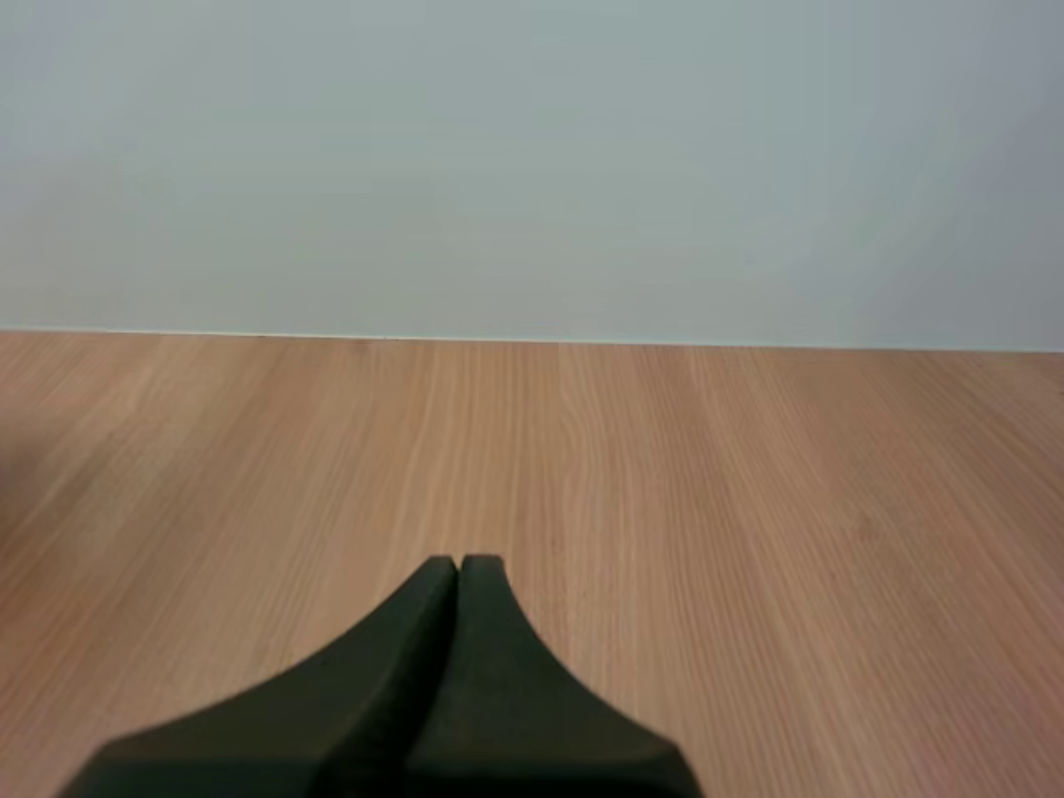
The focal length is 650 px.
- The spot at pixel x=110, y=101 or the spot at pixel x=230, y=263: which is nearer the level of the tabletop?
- the spot at pixel x=230, y=263
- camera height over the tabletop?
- 220mm
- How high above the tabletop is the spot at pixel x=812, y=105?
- 153mm
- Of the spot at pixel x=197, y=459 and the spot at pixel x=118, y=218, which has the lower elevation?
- the spot at pixel x=197, y=459
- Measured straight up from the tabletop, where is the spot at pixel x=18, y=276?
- 40mm
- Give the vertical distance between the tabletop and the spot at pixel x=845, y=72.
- 170mm
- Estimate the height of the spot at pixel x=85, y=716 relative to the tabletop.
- 0mm
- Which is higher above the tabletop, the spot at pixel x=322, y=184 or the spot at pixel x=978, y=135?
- the spot at pixel x=978, y=135
